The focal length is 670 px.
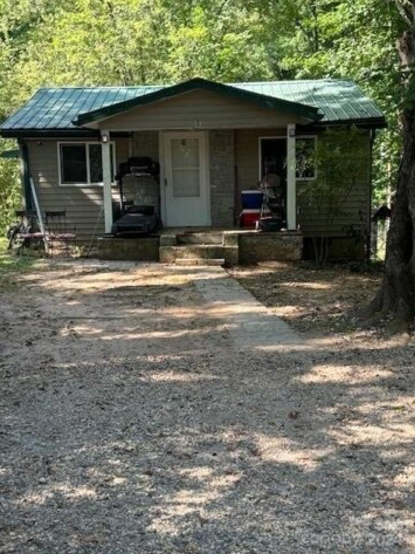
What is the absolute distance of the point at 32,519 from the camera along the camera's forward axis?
10.4 ft

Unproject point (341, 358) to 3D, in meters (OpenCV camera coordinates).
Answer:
(1.22, 0.74, 6.11)

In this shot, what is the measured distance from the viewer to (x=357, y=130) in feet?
44.0

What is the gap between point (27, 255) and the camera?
14.2 meters

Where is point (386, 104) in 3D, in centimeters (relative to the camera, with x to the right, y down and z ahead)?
(232, -224, 872)

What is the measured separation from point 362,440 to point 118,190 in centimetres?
1207

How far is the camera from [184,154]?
607 inches

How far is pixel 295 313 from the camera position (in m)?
8.38

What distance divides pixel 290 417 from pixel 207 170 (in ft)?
37.0

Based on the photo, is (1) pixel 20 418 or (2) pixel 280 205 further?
(2) pixel 280 205

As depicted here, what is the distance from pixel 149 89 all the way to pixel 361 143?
6.48 m

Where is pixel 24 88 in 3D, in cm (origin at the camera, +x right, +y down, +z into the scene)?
(-758, -778, 2765)

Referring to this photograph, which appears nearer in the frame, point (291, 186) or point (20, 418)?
point (20, 418)

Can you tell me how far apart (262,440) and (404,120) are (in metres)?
4.56

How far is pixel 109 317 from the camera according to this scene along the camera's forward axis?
823 centimetres

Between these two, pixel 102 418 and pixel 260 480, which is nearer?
pixel 260 480

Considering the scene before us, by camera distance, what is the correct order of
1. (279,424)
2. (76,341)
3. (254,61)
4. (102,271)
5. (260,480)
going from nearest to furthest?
1. (260,480)
2. (279,424)
3. (76,341)
4. (102,271)
5. (254,61)

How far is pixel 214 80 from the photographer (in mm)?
25920

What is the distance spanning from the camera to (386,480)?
3574 millimetres

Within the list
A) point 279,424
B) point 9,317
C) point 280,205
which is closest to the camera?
point 279,424

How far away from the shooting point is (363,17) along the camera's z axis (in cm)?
1505

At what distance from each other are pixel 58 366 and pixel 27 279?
18.4 ft

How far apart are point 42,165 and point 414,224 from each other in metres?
10.3
